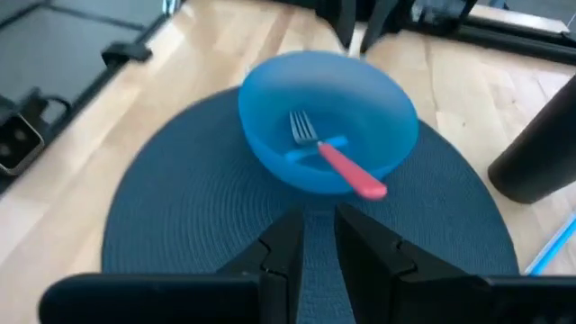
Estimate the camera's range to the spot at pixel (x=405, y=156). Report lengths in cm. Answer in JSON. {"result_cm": 25.4}
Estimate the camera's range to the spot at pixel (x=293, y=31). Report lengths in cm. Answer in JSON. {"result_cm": 48.0}
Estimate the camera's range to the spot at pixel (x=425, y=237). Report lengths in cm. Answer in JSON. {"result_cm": 27.4}
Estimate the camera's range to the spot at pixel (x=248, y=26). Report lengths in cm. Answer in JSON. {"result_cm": 47.2}
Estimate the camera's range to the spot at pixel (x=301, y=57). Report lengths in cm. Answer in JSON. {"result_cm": 31.0}
